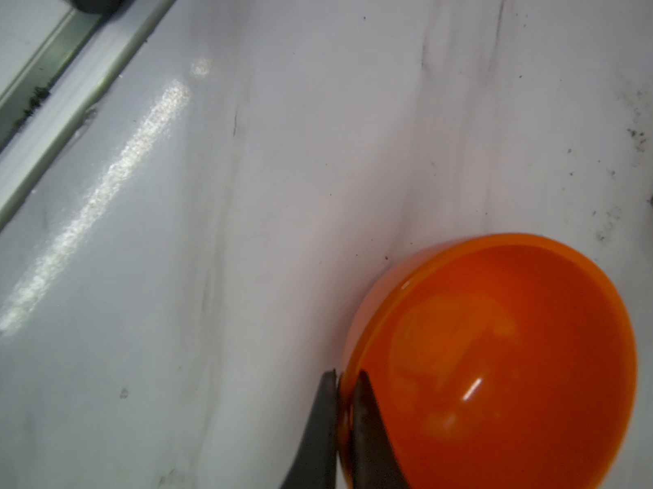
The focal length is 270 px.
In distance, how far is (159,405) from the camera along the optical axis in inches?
4.92

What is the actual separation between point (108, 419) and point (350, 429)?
108mm

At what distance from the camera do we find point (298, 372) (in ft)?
0.46

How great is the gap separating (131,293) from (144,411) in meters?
0.05

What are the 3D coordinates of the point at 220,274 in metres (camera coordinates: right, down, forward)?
(-0.046, 0.012, 0.124)

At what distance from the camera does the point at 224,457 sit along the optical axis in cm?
13.5

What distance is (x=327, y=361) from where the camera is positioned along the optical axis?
14.2 cm

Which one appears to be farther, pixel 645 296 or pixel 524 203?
pixel 645 296

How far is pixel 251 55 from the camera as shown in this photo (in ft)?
0.38

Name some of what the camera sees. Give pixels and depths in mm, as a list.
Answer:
- marble table (256, 211): 124 mm

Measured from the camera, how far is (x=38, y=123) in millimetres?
103

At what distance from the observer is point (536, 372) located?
0.397 ft

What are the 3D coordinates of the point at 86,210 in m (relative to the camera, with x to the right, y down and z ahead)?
(-0.091, -0.012, 0.109)

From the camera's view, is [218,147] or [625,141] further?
[625,141]

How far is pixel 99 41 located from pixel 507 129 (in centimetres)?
19.6

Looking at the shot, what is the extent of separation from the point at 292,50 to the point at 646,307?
31.7 cm

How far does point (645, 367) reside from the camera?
8.62 inches

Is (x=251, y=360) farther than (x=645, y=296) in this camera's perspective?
No
